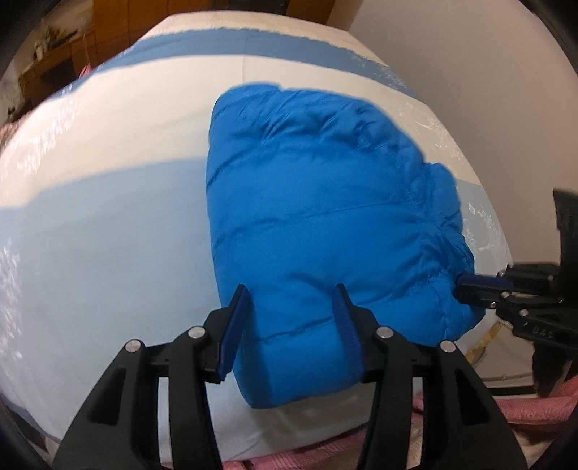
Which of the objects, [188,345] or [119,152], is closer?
[188,345]

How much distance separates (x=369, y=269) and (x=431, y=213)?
0.327 feet

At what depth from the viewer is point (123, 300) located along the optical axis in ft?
0.470

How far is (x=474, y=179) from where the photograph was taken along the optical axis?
42.1 cm

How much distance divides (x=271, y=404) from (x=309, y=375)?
2.8 centimetres

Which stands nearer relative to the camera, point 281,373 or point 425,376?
point 425,376

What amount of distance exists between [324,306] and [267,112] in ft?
0.540

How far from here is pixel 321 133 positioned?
174 mm

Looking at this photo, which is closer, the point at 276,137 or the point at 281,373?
the point at 281,373

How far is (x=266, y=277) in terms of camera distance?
12.8 centimetres

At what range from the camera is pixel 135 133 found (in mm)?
209

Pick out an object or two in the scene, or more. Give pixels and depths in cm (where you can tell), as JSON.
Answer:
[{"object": "plain wall", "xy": [469, 72]}, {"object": "blue puffer jacket", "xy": [325, 202], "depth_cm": 15.3}]

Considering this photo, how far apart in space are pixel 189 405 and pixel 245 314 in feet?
0.217

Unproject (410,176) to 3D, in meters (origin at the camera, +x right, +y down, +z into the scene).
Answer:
(0.115, -0.060, 0.183)

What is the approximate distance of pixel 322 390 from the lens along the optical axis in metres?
0.108

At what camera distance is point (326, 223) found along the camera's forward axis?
0.147m

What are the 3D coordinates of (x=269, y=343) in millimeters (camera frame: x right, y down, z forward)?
(-12, 58, 113)

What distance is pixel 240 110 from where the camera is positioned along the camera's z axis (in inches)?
7.02
